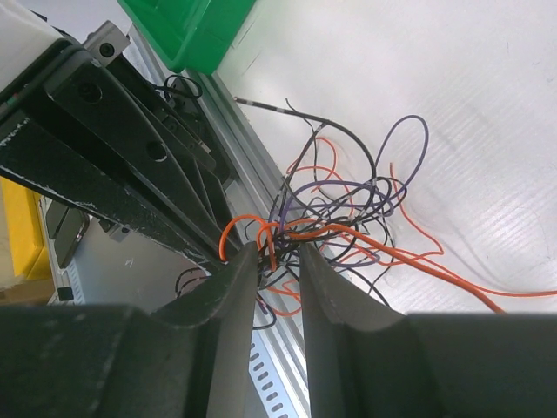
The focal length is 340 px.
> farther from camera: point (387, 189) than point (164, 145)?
yep
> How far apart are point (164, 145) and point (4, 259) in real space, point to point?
3.036 m
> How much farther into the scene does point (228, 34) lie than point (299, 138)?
0.063 m
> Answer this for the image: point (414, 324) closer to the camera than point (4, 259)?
yep
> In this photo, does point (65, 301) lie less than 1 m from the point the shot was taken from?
yep
